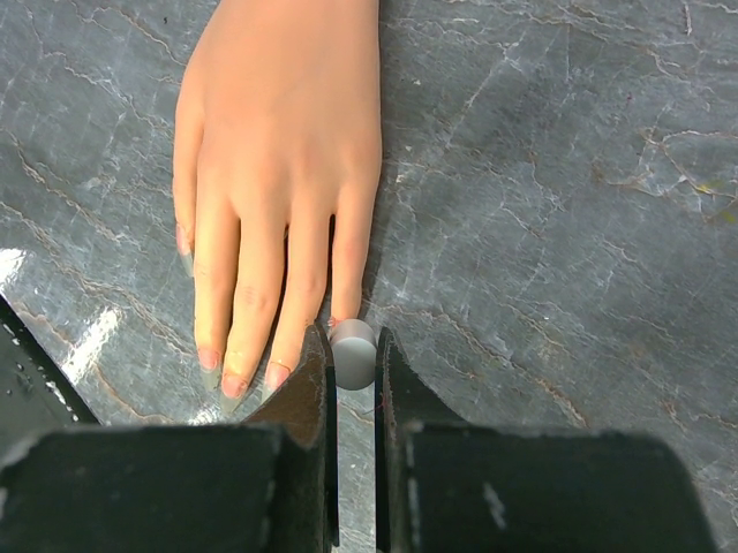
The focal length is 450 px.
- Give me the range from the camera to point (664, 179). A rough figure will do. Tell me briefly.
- About 15 cm.
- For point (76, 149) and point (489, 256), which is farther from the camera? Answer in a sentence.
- Point (76, 149) is further away.
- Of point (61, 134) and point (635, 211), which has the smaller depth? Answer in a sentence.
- It looks like point (635, 211) is nearer.
